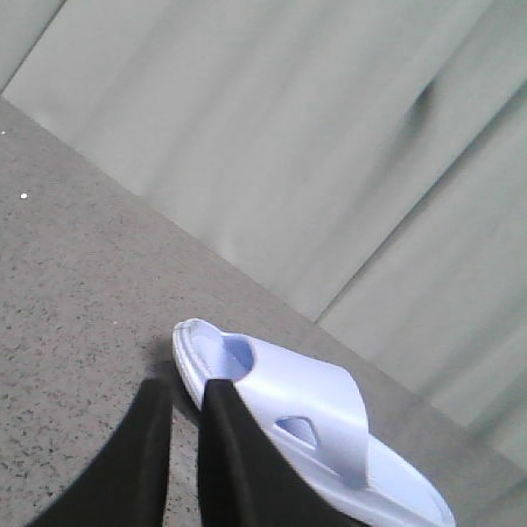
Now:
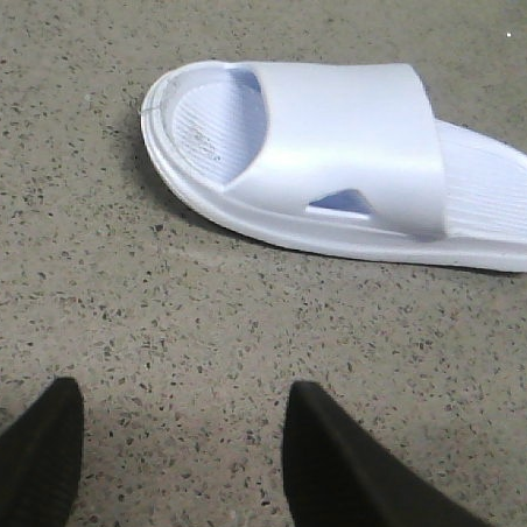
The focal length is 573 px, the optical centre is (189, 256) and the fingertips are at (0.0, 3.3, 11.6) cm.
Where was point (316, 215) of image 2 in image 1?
[279, 433]
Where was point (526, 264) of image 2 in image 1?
out of view
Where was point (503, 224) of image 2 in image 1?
[403, 500]
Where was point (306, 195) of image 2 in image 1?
[273, 413]
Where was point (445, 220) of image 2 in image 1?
[367, 470]
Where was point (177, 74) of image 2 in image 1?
[197, 320]
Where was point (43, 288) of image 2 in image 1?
[89, 410]
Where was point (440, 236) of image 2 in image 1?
[361, 483]
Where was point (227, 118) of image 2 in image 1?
[218, 363]
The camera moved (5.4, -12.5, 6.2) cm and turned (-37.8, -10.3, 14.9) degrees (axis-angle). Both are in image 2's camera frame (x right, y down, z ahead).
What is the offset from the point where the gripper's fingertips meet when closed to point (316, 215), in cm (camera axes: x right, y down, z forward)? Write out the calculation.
In image 1: (279, 433)
Lens distortion: small
Corrected for the turn = (279, 433) rotated by (37.8, 10.3, -14.9) degrees = (391, -6)
Disparity in y = -6 - 215 = -221 px
Pixels from centre = -6 - 256 = -262 px
Depth = (focal length × move down - pixels from centre × move ahead) / disparity = (573 × (-12.5) - (-262) × 6.2) / (-221) = (-7162.5 - (-1624.4)) / (-221) = -5538.1 / (-221) = 25.1 cm
Right of the camera = (x - centre x) × depth / focal length = (316 - 189) × 25.1 / 573 = 5.6 cm
Down from the camera = (y - centre y) × depth / focal length = (215 - 256) × 25.1 / 573 = -1.8 cm
From the fingertips = (right, down, depth) - fingertips = (5.6, -1.8, 25.1) - (0.0, 3.3, 11.6) = (5.6, -5.1, 13.5) cm
Would the fingertips close on that exact spot? no
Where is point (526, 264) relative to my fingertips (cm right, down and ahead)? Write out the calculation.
In image 1: out of view, so can't triangulate
Estimated depth ≈ 29.6 cm
Right of the camera ≈ 17.2 cm
Down from the camera ≈ 0.4 cm
From the fingertips = (right, down, depth) - fingertips = (17.2, 0.4, 29.6) - (0.0, 3.3, 11.6) = (17.2, -2.9, 18.0) cm
Would the fingertips close on that exact spot? no
